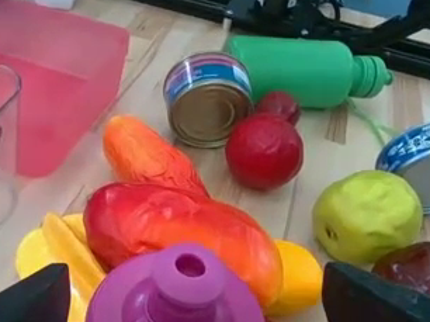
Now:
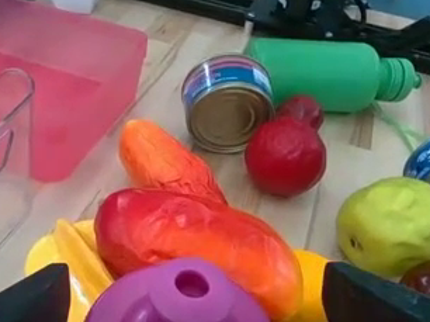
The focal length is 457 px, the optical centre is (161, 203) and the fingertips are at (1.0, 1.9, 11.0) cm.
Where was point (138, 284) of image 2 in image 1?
[138, 269]
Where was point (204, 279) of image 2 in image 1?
[200, 261]
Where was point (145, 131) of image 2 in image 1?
[129, 127]
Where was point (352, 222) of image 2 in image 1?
[327, 214]
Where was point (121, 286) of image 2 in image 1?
[122, 271]
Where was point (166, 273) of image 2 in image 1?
[165, 257]
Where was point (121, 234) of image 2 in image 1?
[110, 226]
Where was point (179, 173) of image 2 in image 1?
[163, 168]
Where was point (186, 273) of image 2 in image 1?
[184, 256]
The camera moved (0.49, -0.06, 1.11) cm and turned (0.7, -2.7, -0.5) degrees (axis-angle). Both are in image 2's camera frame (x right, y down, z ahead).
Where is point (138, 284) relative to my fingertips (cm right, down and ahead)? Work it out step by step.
In image 1: (138, 269)
Lens distortion: small
With the camera's turn undone = (138, 269) rotated by (-0.7, 2.7, 0.5) degrees = (159, 275)
Shift in x = 159 - 138 = 21 px
Pixels from centre = 159 - 161 = -2 px
Depth = (focal length * move right - pixels from centre * move ahead) / shift = (457 * 0.49 - (-2) * 1.11) / 21 = (223.93 - (-2.22)) / 21 = 226.15 / 21 = 10.8 cm
Right of the camera = (x - centre x) * depth / focal length = (138 - 161) * 10.8 / 457 = -0.5 cm
Down from the camera = (y - centre y) * depth / focal length = (284 - 203) * 10.8 / 457 = 1.9 cm
From the fingertips = (right, down, depth) - fingertips = (-0.5, 1.9, 10.8) - (1.0, 1.9, 11.0) = (-1.5, 0.0, -0.2) cm
Between the fingers? yes
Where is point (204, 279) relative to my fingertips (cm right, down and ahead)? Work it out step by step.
In image 1: (200, 261)
Lens distortion: small
With the camera's turn undone = (200, 261) rotated by (-0.7, 2.7, 0.5) degrees = (221, 267)
Shift in x = 221 - 204 = 17 px
Pixels from centre = 221 - 161 = 60 px
Depth = (focal length * move right - pixels from centre * move ahead) / shift = (457 * 0.49 - 60 * 1.11) / 17 = (223.93 - 66.6) / 17 = 157.33 / 17 = 9.3 cm
Right of the camera = (x - centre x) * depth / focal length = (204 - 161) * 9.3 / 457 = 0.9 cm
Down from the camera = (y - centre y) * depth / focal length = (279 - 203) * 9.3 / 457 = 1.5 cm
From the fingertips = (right, down, depth) - fingertips = (0.9, 1.5, 9.3) - (1.0, 1.9, 11.0) = (-0.1, -0.4, -1.7) cm
Between the fingers? yes
